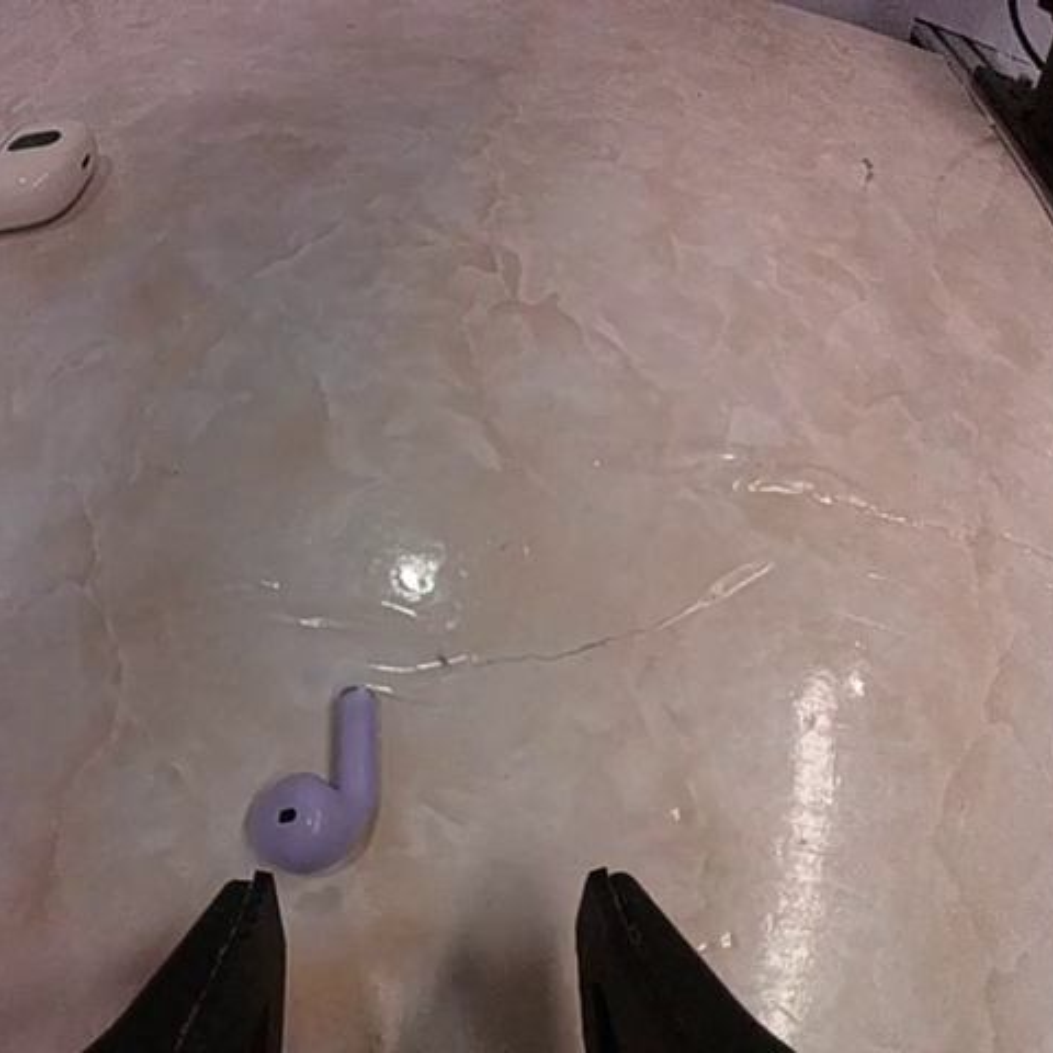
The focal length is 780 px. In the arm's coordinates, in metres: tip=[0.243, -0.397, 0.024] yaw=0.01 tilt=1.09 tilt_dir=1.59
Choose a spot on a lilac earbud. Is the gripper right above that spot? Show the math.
Lilac earbud: at (319, 801)
Spot straight below the gripper: (432, 926)
Offset right in the picture ≈ -0.018 m
Offset up in the picture ≈ 0.019 m
Picture right, in the arm's axes = (cos(yaw), sin(yaw)) = (cos(0.01), sin(0.01)) = (1.000, 0.010)
Picture up, in the arm's axes = (-sin(yaw), cos(yaw)) = (-0.010, 1.000)
Move = offset right × picture right + offset up × picture up = -0.018 × (1.000, 0.010) + 0.019 × (-0.010, 1.000) = (-0.018, 0.019) m
New position = tip + move = (0.243, -0.397) + (-0.018, 0.019) = (0.225, -0.378) m
Distance to move = √((-0.018)² + 0.019²) = 0.026 m
Lined up (within 0.02 m)? 0.026 ≥ 0.02, so no
